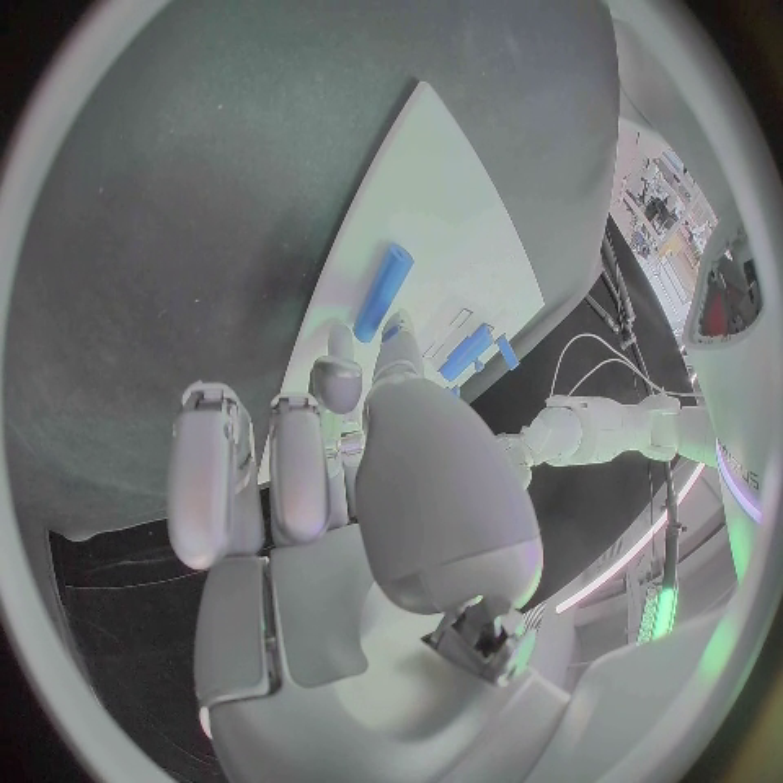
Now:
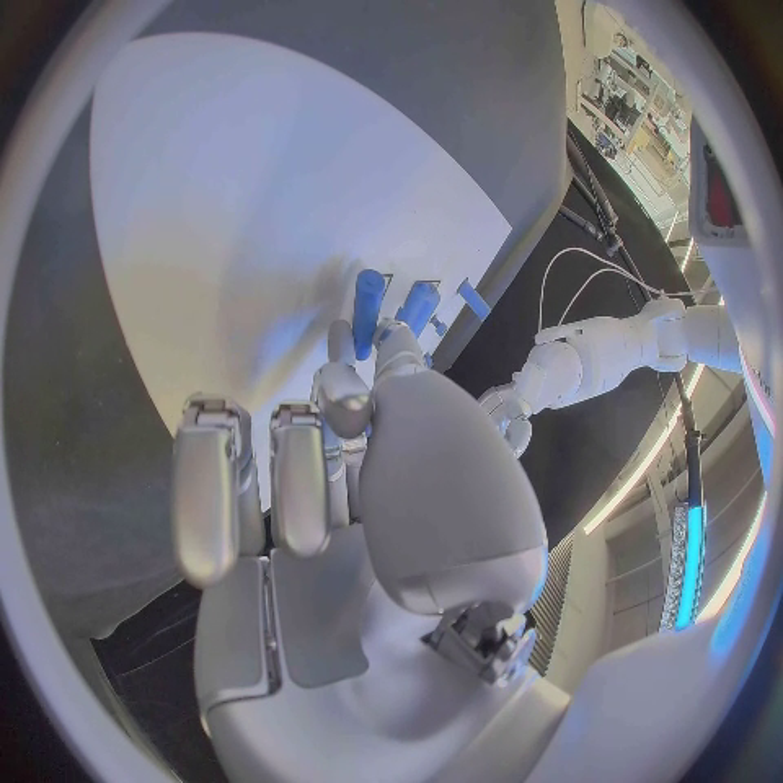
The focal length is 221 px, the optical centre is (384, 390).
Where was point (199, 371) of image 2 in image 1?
[346, 316]
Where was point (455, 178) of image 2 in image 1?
[520, 261]
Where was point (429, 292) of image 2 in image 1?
[489, 332]
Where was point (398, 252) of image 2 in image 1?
[475, 297]
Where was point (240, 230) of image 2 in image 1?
[419, 246]
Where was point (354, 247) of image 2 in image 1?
[458, 284]
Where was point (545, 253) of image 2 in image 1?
[566, 333]
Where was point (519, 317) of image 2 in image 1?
[533, 382]
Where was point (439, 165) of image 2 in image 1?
[515, 251]
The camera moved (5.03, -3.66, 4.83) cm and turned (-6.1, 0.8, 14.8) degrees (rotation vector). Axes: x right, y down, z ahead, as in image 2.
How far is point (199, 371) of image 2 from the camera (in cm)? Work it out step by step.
Match in image 1: (346, 316)
Lens distortion: too large to triangulate
Estimated depth ≈ 8.2 cm
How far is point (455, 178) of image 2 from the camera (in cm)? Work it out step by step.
Match in image 1: (520, 261)
Lens distortion: too large to triangulate
Estimated depth ≈ 11.4 cm
